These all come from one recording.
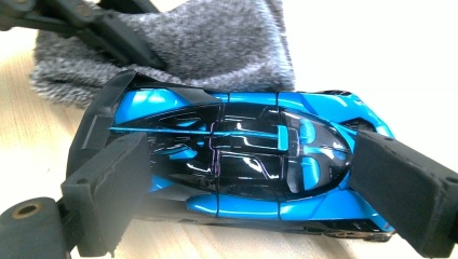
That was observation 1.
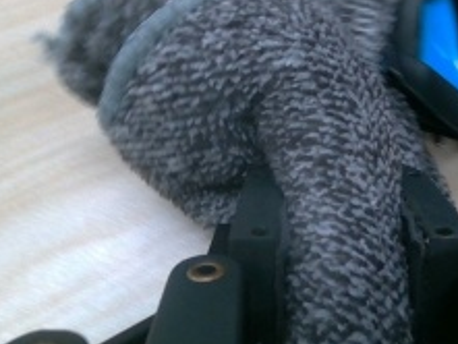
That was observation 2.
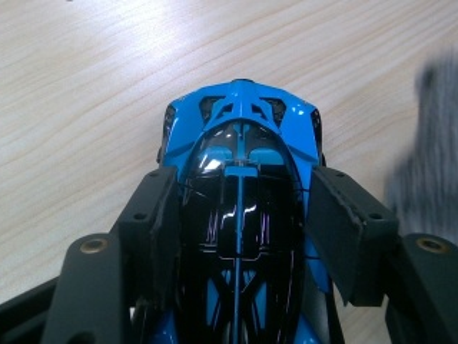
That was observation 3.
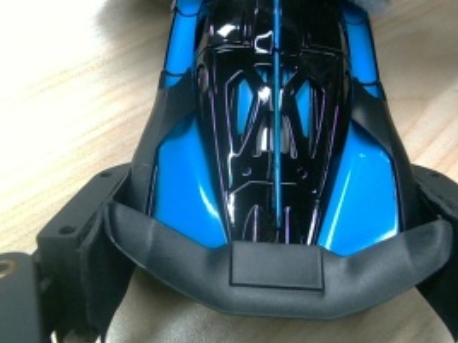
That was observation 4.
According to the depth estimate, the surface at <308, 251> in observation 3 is 9.1 centimetres from the camera.
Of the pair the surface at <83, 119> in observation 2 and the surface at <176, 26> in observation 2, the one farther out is the surface at <83, 119> in observation 2.
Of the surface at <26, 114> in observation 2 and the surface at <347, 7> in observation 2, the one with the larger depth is the surface at <26, 114> in observation 2.
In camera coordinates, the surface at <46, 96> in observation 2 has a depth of 14.3 centimetres.
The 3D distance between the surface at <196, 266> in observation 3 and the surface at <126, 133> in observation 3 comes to 9.6 centimetres.
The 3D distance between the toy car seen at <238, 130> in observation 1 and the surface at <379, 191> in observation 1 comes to 5.3 centimetres.
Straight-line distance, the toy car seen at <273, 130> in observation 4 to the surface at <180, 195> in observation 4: 2.4 centimetres.
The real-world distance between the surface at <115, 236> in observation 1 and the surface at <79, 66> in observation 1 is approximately 10.3 centimetres.
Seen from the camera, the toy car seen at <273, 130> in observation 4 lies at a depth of 7.8 centimetres.
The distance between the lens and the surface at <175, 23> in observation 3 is 19.6 centimetres.
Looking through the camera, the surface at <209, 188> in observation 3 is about 9.4 centimetres away.
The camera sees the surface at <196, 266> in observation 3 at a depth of 8.5 centimetres.
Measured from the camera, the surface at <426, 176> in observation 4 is 8.4 centimetres away.
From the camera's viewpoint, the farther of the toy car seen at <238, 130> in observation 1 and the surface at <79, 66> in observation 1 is the surface at <79, 66> in observation 1.
